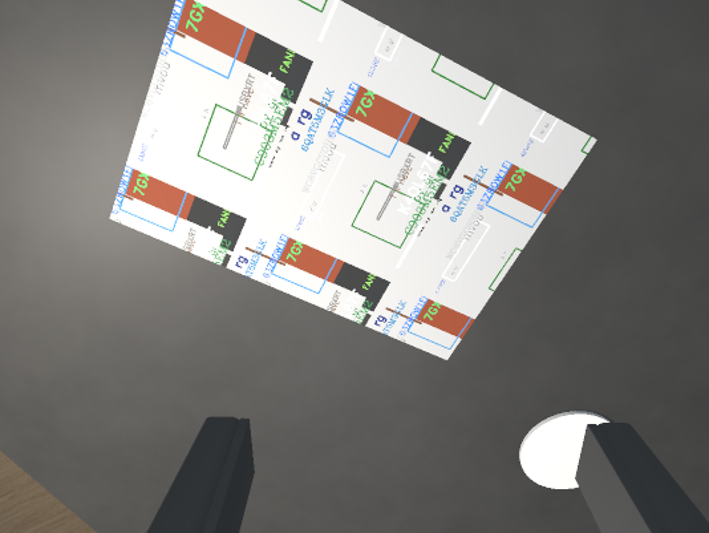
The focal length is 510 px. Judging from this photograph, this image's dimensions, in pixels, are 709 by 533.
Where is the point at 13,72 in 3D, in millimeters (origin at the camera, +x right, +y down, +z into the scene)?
(-230, -131, 345)

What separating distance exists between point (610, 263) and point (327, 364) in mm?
245

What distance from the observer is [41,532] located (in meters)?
1.801

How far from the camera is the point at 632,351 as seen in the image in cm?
44.5

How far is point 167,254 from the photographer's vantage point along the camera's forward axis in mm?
403

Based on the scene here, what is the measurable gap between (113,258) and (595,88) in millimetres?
376

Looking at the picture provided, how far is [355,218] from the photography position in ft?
1.284

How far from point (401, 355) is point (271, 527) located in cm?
24.8

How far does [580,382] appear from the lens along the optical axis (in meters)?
0.458

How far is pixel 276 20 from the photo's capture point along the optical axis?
33.4 centimetres

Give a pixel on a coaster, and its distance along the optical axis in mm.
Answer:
(556, 448), 485 mm

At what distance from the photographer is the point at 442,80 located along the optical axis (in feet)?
1.148

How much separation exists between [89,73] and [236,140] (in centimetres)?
10.6

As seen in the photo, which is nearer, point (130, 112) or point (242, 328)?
point (130, 112)

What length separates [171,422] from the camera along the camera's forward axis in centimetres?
47.4

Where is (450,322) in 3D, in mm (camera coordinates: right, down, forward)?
(80, 47, 431)
